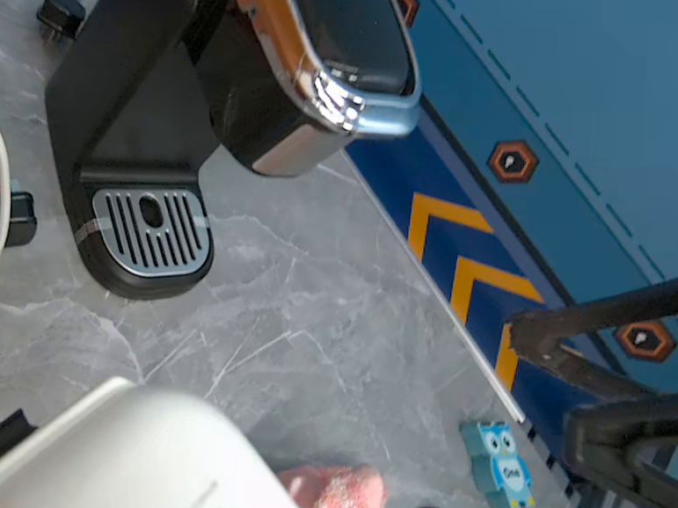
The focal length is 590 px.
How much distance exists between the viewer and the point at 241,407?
0.463 meters

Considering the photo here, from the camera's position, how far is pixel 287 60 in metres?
0.291

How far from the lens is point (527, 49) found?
0.679 m

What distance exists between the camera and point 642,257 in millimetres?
702

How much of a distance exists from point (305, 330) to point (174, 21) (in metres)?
0.297

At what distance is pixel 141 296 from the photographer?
1.403 ft

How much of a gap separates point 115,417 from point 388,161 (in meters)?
0.660

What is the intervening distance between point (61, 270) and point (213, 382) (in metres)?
0.141

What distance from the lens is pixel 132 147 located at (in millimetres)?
414

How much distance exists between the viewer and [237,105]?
326mm

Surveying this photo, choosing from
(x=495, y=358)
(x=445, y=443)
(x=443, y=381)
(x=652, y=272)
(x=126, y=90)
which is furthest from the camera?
(x=495, y=358)

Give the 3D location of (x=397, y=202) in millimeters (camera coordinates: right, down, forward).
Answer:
(61, -61, 796)

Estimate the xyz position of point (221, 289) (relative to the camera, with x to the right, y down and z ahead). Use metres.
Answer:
(-0.098, 0.029, 0.496)

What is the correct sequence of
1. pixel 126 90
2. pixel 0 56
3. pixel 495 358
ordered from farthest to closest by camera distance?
1. pixel 495 358
2. pixel 0 56
3. pixel 126 90

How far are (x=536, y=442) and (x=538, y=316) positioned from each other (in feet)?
1.737

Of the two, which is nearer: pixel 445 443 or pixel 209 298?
pixel 209 298

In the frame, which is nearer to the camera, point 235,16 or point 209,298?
point 235,16

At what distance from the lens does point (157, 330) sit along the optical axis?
1.424ft

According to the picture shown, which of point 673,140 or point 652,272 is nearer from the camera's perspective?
point 673,140

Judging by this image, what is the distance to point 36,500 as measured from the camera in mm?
122

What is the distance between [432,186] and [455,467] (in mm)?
296

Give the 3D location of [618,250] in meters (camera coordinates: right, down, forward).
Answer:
(0.248, -0.008, 0.707)

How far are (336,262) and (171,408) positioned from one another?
46.5cm
